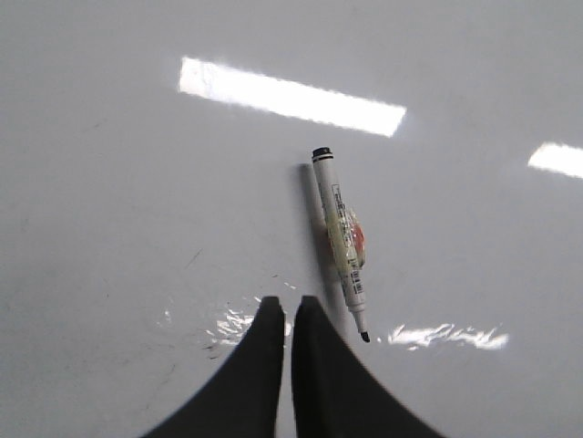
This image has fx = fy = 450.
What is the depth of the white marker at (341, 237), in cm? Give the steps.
Real span ≈ 13.8 cm
Edge pixels: (319, 149), (368, 342)
Apparent span = √((368 - 319)² + (342 - 149)²) = 199 px
Distance from the camera = focal length × real span / apparent span = 450 × 13.8 / 199 = 31.2 cm
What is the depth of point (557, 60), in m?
0.46
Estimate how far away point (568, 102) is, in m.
0.46
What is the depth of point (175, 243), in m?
0.28
